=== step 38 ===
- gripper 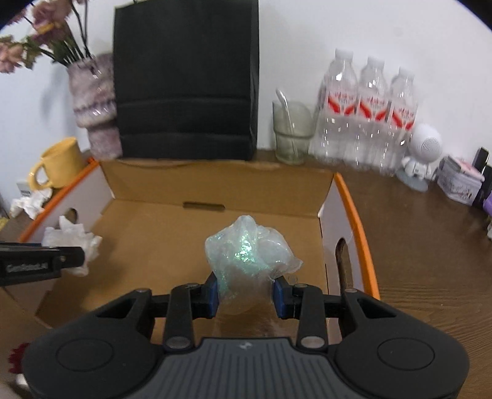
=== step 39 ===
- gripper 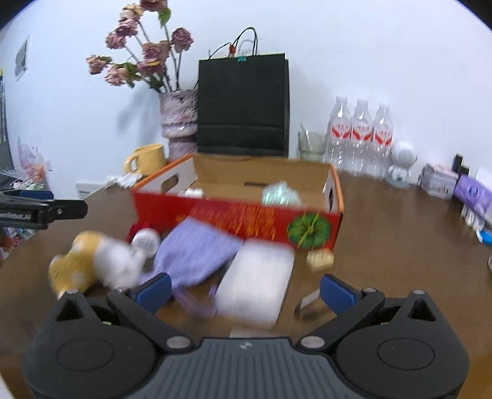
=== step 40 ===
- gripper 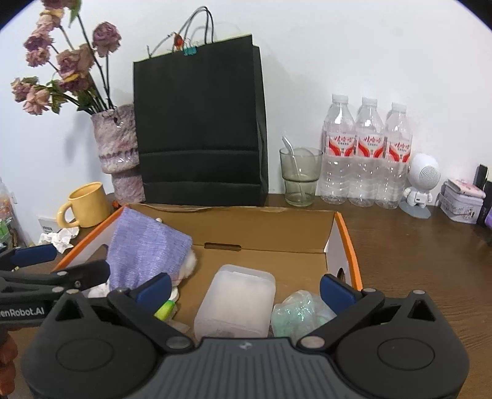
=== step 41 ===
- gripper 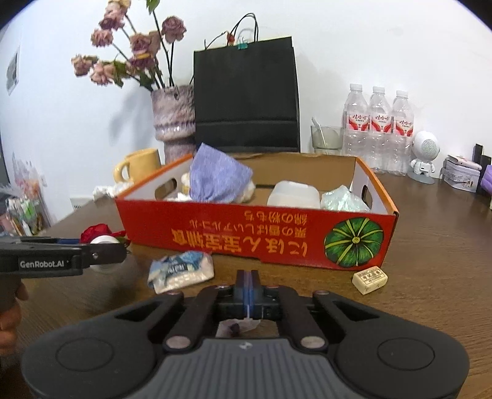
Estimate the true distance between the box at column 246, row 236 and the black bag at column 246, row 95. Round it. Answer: 39 cm.
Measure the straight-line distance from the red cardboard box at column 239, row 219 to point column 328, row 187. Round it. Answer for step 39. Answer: 22 cm.
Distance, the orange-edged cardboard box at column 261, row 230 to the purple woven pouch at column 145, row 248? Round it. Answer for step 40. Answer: 16 cm.
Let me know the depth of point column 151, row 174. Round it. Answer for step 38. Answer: 29 cm.
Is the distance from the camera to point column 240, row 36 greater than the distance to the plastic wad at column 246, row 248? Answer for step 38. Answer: Yes.
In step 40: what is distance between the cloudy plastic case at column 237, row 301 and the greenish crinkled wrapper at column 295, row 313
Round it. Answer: 6 cm.
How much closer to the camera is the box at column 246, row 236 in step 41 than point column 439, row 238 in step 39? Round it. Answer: 10 cm.
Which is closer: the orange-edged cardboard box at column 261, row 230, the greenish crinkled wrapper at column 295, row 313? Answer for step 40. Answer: The greenish crinkled wrapper.
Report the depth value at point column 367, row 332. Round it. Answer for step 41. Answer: 6 cm.
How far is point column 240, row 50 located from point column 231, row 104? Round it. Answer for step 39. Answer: 21 cm.
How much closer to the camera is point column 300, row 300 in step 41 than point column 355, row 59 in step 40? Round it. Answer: 25 cm.
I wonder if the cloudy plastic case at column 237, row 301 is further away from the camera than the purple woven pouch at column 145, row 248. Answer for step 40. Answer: No.
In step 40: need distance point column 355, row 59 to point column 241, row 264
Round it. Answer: 45 cm.
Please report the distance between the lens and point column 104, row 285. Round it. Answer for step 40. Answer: 23 cm.
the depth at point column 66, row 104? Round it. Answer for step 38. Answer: 45 cm.
